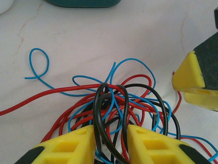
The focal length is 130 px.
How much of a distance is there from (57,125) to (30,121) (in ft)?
0.085

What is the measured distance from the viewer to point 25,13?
17.1 cm

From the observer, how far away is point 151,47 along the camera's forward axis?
229 mm

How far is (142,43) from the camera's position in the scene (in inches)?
8.88

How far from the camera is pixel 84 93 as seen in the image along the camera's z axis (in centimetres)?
16.0

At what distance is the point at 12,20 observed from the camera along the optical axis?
0.161 m

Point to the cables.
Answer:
(119,102)

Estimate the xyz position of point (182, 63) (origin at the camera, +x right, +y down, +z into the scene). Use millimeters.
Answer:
(67, -17, 122)

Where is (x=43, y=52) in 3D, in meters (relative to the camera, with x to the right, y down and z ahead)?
(-0.079, -0.035, 0.160)

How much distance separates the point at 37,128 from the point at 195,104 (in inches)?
7.39

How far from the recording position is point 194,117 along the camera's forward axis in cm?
20.6

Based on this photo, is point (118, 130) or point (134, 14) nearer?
point (118, 130)

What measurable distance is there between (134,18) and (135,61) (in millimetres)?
90

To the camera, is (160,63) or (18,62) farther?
(160,63)

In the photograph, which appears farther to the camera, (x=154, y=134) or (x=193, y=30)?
(x=193, y=30)

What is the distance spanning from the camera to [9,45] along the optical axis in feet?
0.490

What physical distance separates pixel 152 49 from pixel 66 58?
0.144 m

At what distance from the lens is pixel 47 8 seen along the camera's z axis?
185 mm
